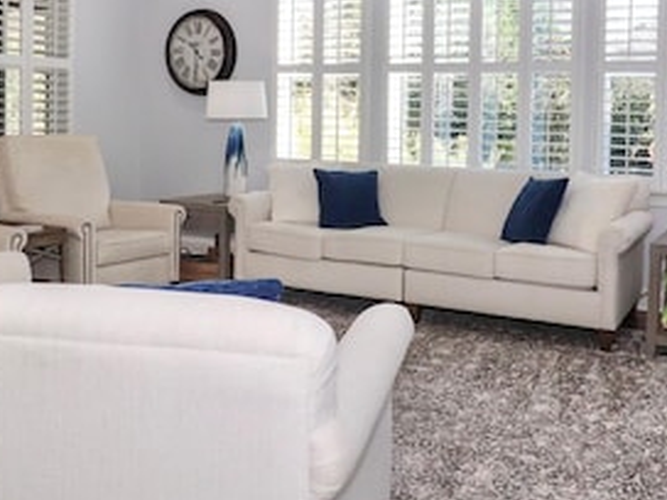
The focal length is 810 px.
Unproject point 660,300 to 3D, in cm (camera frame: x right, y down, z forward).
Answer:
(169, 25, 410)

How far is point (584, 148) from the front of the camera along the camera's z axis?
5118 millimetres

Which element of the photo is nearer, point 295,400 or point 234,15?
point 295,400

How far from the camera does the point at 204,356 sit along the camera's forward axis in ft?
4.73

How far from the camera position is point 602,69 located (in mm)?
4962

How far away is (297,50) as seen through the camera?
241 inches

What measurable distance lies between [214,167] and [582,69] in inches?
121

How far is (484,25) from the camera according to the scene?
5.33 meters

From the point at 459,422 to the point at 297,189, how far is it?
254 cm

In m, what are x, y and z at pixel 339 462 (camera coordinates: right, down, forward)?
(0.02, 0.36, 1.46)

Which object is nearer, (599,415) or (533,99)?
(599,415)

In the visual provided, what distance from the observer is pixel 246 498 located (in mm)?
1492

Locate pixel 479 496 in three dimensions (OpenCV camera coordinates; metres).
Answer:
(0.47, 0.78, 2.67)

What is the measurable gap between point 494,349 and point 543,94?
1.88 m

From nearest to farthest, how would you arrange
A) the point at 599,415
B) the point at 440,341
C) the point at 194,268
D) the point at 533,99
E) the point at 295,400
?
the point at 295,400 < the point at 599,415 < the point at 440,341 < the point at 533,99 < the point at 194,268

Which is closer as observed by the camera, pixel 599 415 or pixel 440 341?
pixel 599 415

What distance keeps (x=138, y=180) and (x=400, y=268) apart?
10.3ft

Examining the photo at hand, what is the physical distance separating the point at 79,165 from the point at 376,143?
2045 mm

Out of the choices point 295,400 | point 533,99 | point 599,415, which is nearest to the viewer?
point 295,400

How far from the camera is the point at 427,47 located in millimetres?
5553

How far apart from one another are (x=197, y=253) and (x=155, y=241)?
1.36 metres

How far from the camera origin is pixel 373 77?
5808 millimetres

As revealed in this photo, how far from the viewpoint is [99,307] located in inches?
58.7
